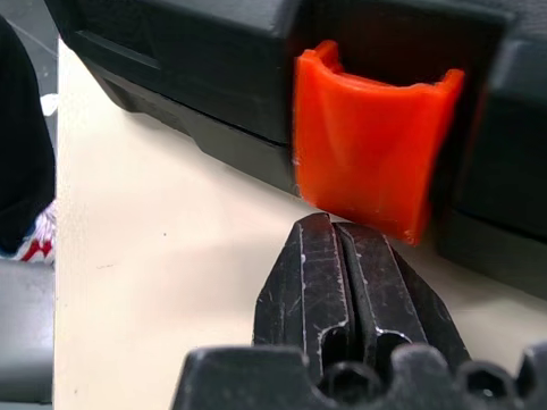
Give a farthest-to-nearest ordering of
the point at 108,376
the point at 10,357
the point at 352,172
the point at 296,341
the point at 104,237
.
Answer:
1. the point at 10,357
2. the point at 104,237
3. the point at 108,376
4. the point at 352,172
5. the point at 296,341

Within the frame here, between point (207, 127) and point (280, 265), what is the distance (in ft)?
0.162

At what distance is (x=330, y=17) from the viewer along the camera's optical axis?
0.072 meters

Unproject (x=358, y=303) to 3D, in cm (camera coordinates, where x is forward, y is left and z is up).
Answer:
(6.6, -1.3, -1.5)

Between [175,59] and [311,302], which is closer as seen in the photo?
[311,302]

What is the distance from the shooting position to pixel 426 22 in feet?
0.211

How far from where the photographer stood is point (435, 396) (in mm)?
44

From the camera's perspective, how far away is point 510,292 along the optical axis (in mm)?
99

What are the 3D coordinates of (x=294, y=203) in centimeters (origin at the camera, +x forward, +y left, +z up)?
(12.5, -0.6, 0.0)

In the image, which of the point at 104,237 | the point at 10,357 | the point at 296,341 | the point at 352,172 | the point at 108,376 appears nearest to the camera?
the point at 296,341

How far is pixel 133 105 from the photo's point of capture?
149 millimetres

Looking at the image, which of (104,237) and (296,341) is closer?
(296,341)

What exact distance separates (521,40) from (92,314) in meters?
0.112

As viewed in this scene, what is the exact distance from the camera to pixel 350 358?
0.196 ft

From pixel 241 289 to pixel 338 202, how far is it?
0.127ft

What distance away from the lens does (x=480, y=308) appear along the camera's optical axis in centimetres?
9.7

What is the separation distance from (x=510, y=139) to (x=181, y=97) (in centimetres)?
7.1

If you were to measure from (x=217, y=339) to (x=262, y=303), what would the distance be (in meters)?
0.044

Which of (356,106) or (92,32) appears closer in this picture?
(356,106)

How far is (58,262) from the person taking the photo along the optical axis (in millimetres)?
129

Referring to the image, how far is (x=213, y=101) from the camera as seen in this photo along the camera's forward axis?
0.316 ft

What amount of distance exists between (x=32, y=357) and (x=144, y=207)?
0.200m

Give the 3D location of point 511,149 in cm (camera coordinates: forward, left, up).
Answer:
(6.4, -3.5, 0.8)
